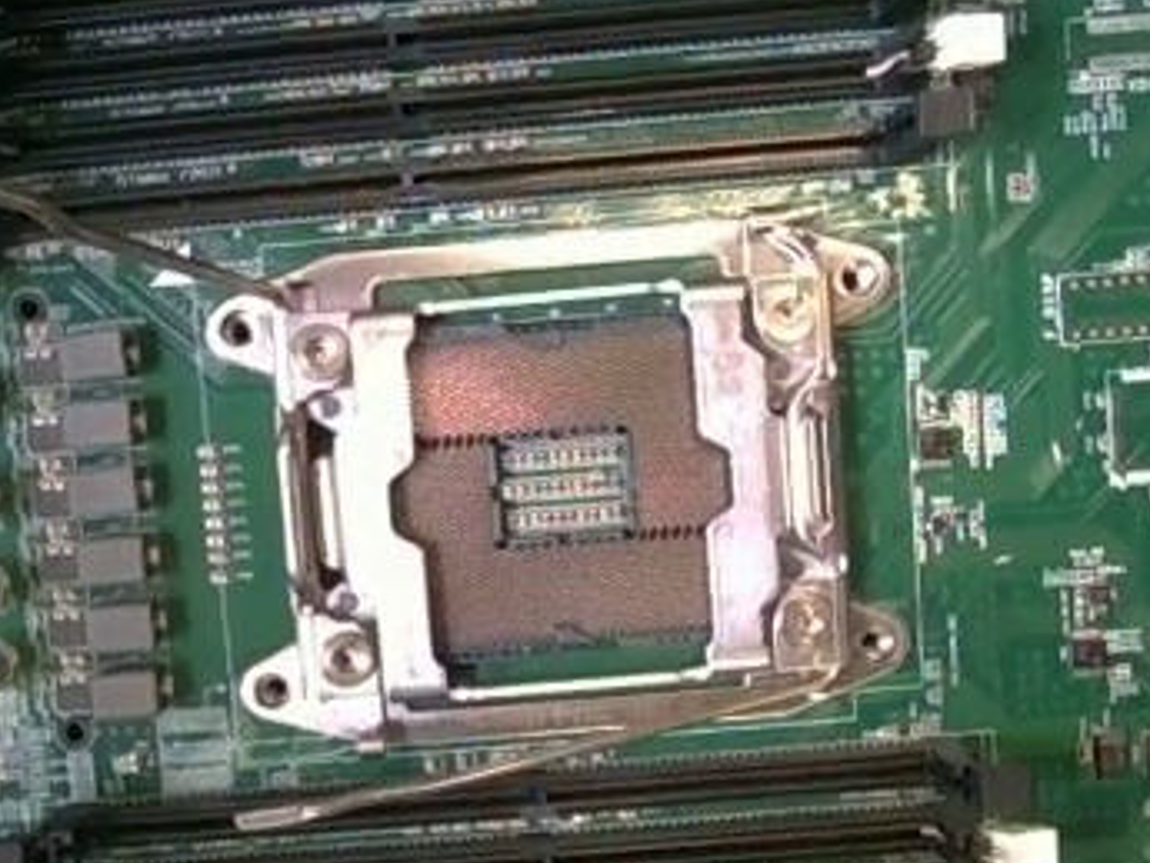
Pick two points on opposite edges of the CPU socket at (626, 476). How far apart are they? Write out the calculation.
True size ~ 8.3 cm
Edges: (284, 503), (839, 460)
Apparent size = sqrt((839 - 284)**2 + (503 - 460)**2) = 557 px
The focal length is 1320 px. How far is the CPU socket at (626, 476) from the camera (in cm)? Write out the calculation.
Depth = focal length * true size / apparent size = 1320 * 8.3 / 557 = 19.7 cm
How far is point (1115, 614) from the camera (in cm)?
20.2
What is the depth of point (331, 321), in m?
0.196
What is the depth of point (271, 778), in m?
0.208
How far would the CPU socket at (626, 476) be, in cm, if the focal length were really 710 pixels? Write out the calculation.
Depth = focal length * true size / apparent size = 710 * 8.3 / 557 = 10.6 cm
